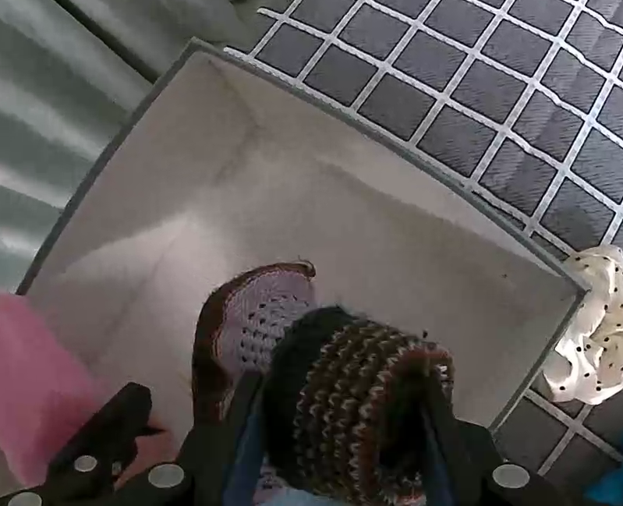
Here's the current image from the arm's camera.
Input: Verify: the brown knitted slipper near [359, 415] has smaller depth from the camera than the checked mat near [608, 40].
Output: yes
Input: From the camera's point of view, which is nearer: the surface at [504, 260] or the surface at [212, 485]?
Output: the surface at [212, 485]
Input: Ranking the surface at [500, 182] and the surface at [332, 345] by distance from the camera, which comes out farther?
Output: the surface at [500, 182]
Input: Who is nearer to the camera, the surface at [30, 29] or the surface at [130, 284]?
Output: the surface at [130, 284]
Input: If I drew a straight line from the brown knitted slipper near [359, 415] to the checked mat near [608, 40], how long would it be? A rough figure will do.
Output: ~298 mm
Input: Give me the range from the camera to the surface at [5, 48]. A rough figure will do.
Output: ~595 mm
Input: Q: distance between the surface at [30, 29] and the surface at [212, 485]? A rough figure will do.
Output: ~788 mm
